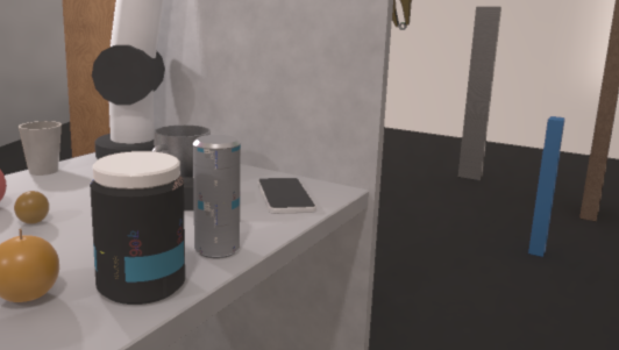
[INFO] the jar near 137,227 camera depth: 0.497 m
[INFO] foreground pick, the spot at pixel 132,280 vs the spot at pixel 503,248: the spot at pixel 132,280
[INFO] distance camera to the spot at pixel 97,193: 0.495 m
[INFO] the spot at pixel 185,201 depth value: 0.761 m
